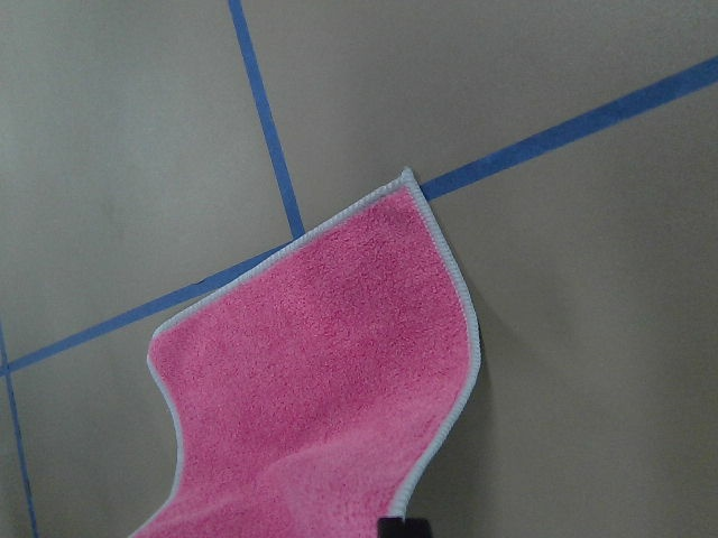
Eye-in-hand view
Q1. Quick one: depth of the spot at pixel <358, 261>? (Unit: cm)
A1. 29.8 centimetres

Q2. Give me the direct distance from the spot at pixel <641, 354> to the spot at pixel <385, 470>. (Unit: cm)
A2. 12.6 centimetres

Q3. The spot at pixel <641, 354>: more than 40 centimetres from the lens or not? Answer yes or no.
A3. No

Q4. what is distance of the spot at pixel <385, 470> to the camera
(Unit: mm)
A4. 241 millimetres

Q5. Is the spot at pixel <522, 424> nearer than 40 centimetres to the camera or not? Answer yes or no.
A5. Yes

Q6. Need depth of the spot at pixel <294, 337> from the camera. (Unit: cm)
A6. 32.4 centimetres

